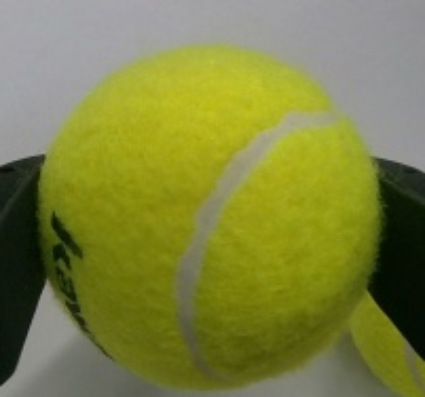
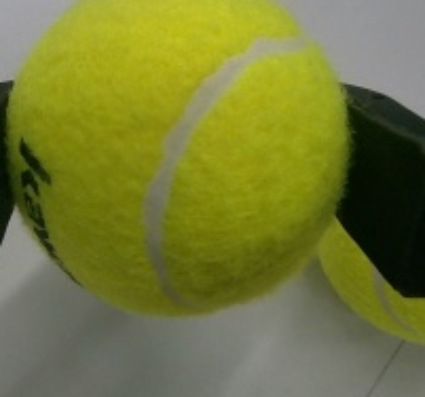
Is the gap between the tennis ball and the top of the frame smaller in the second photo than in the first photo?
yes
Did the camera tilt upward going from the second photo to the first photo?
yes
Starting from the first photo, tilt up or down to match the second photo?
down
